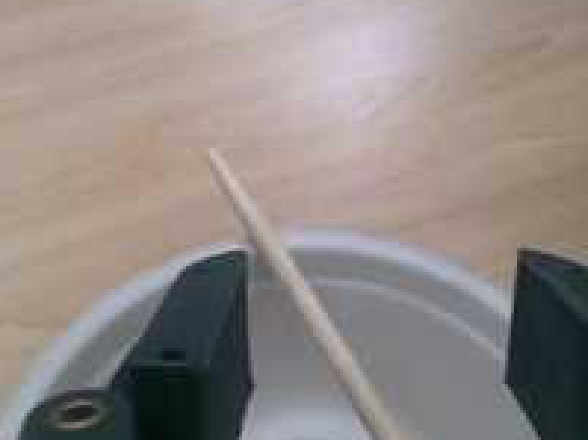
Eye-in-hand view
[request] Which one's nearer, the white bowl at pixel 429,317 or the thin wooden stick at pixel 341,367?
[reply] thin wooden stick
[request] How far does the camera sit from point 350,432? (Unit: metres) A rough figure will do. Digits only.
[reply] 0.18
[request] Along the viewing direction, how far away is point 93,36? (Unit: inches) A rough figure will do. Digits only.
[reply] 12
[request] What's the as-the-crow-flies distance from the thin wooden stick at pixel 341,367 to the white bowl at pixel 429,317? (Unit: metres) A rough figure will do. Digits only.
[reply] 0.04
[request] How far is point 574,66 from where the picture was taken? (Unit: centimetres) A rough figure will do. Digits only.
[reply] 30
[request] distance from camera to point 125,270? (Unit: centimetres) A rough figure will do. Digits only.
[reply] 22
